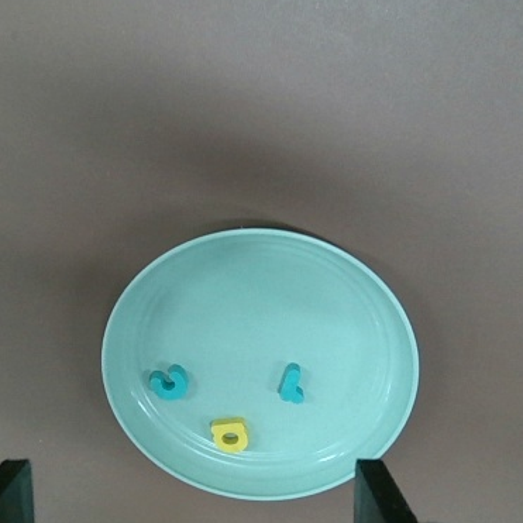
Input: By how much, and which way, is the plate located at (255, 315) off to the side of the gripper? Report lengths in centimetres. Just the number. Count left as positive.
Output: -3
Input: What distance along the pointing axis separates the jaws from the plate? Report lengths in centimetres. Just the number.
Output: 19
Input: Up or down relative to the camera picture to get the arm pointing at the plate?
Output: up
